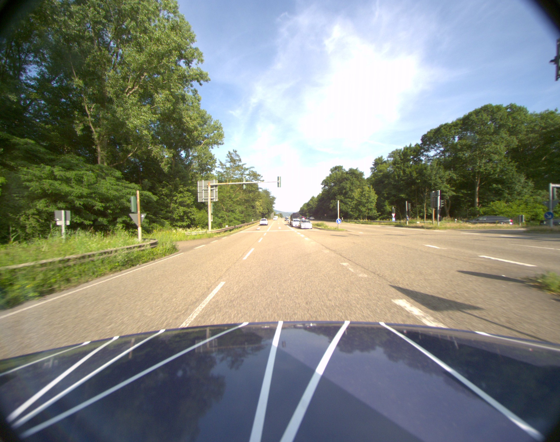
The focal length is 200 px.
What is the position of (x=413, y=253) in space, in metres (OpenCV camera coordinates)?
(5.67, 1.28, 8.41)

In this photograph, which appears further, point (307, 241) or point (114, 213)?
point (114, 213)

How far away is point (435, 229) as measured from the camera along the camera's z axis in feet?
67.8

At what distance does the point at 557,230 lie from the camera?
13543mm

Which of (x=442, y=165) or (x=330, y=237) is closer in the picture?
(x=330, y=237)

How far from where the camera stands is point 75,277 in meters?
5.33

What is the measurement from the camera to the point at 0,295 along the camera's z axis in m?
3.96

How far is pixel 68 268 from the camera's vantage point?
5.40 metres

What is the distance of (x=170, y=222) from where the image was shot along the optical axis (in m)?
34.8

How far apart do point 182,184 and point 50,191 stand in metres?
19.4

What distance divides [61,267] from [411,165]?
60.7 m

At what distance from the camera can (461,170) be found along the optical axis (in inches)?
1668

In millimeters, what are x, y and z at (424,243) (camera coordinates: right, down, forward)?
(7840, 1127, 10733)

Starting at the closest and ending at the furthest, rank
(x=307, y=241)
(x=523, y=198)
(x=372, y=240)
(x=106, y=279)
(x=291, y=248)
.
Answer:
(x=106, y=279) < (x=291, y=248) < (x=372, y=240) < (x=307, y=241) < (x=523, y=198)

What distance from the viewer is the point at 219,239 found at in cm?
1854

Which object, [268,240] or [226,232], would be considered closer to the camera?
[268,240]

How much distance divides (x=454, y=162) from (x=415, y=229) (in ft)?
129

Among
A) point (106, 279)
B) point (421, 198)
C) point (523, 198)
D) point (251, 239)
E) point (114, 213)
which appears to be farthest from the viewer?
point (421, 198)

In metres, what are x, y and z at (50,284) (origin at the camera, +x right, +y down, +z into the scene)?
(-5.52, 1.46, 4.71)

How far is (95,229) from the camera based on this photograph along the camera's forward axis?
70.1 ft

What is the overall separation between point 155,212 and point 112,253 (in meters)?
28.9

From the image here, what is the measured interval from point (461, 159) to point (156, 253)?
6502cm

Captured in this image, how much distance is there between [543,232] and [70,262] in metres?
25.3
